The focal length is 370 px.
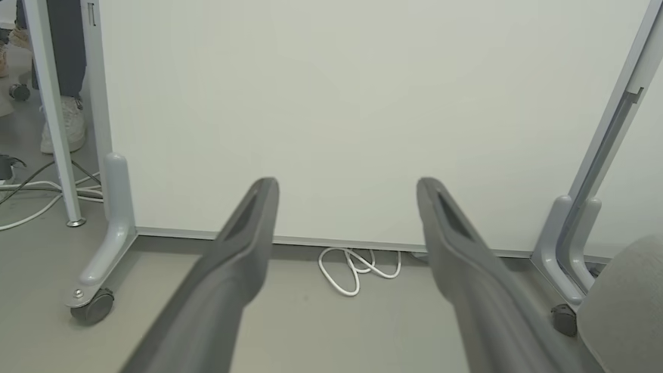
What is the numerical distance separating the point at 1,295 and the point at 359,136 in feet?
2.387

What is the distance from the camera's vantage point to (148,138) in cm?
71.3

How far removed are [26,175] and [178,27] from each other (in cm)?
77.1

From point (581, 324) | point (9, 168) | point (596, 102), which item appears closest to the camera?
point (581, 324)

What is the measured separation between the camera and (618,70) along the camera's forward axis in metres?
0.668

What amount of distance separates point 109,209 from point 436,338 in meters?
0.693

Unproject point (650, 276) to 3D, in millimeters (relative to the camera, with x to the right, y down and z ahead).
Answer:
(460, 132, 498)

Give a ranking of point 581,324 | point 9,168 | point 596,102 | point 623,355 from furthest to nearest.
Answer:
1. point 9,168
2. point 596,102
3. point 581,324
4. point 623,355

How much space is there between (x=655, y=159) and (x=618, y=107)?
0.176 m

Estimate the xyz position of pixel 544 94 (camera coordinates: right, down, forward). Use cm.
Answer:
(42.2, -18.2, 68.9)

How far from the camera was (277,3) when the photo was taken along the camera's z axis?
23.71 inches

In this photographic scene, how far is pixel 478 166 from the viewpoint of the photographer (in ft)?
2.504

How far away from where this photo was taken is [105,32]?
61.9cm

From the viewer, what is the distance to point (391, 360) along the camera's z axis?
68.0 cm

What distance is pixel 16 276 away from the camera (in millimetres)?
757

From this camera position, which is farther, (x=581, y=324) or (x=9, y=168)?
(x=9, y=168)

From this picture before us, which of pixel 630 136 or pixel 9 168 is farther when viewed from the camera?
pixel 9 168

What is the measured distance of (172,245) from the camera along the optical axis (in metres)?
0.884

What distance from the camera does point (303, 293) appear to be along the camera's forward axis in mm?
799

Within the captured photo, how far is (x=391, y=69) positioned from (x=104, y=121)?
53.2 cm

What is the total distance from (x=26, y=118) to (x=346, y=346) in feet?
4.799

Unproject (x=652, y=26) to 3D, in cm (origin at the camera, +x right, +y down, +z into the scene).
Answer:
(61.7, -30.6, 63.3)

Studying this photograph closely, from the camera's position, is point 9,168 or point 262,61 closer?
point 262,61
